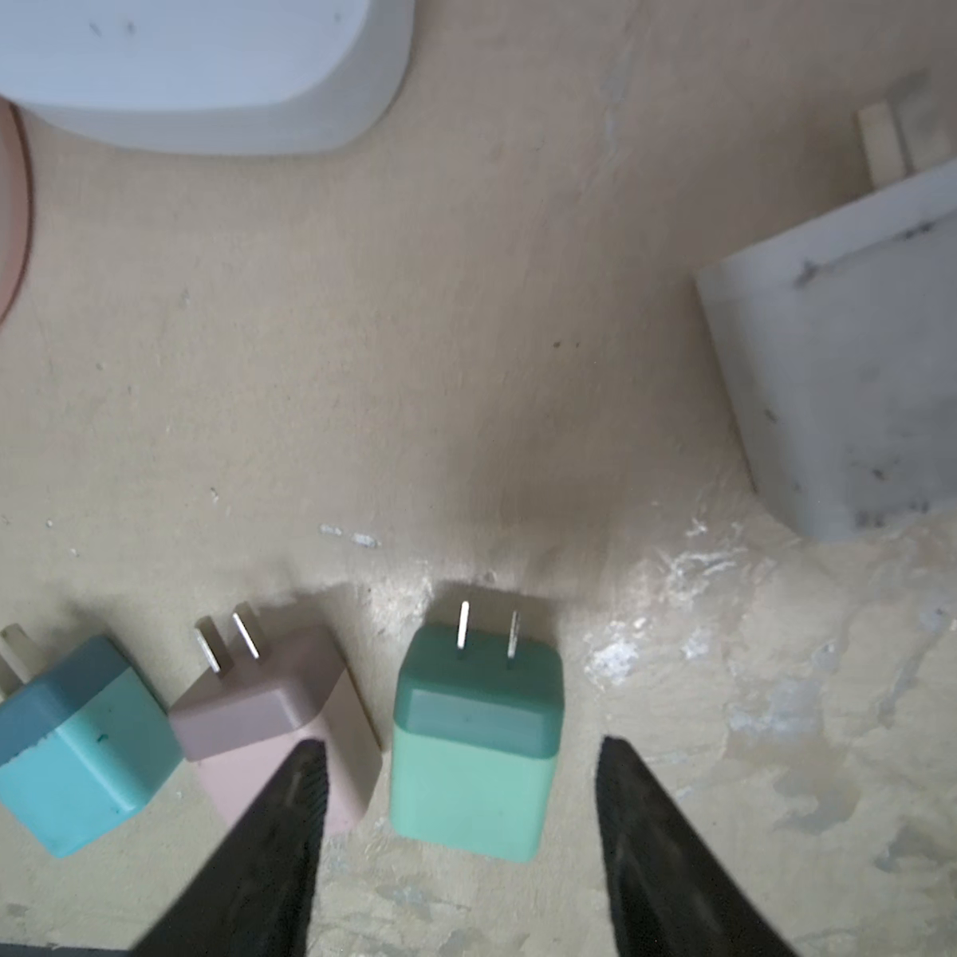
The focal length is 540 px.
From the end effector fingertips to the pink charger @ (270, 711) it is 6.3 centimetres.
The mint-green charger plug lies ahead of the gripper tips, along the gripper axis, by 2.5 centimetres.
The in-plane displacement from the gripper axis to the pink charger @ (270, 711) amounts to 4.7 centimetres to the left and 2.4 centimetres down.
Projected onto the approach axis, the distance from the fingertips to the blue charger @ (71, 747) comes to 3.9 centimetres.
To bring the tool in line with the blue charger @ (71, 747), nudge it left.
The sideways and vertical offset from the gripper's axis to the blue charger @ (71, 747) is 10.6 centimetres to the left and 4.2 centimetres down.
